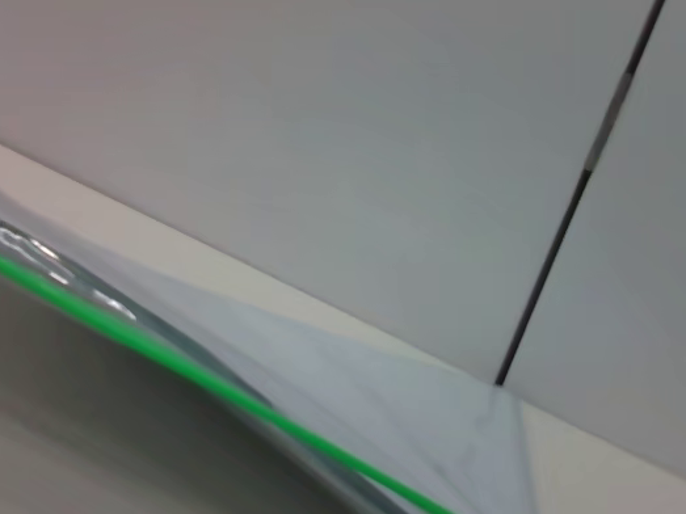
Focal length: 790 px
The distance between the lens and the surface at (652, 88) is 40.5 cm.
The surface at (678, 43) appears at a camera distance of 39.5 cm.
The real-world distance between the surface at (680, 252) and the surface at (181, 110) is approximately 32.4 cm.
